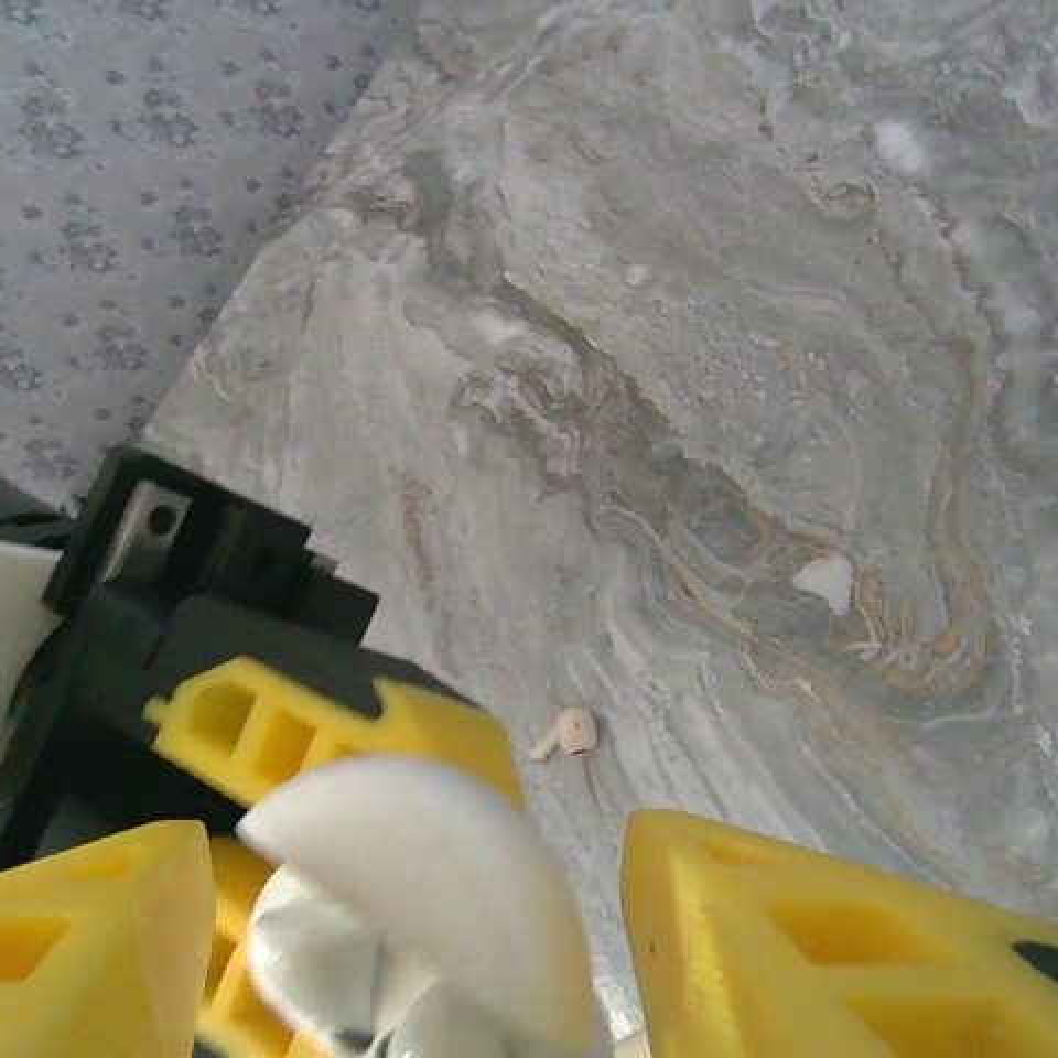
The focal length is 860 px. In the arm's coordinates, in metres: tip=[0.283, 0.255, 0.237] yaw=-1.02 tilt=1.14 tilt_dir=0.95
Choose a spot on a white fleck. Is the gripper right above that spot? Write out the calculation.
White fleck: pixel (898, 142)
Going straight down, the gripper lands at: (418, 855)
Gap right in the image ≈ 0.078 m
Gap up in the image ≈ 0.284 m
Image right, in the arm's axes = (cos(yaw), sin(yaw)) = (cos(-1.02), sin(-1.02)) = (0.523, -0.852)
Image up, in the arm's axes = (-sin(yaw), cos(yaw)) = (0.852, 0.523)
Move = gap right * image right + gap up * image up = 0.078 * (0.523, -0.852) + 0.284 * (0.852, 0.523) = (0.283, 0.082) m
Target = tip + move = (0.283, 0.255) + (0.283, 0.082) = (0.566, 0.337) m
Distance to move = sqrt(0.283^2 + 0.082^2) = 0.295 m
Lined up (within 0.02 m)? 0.295 >= 0.02, so no
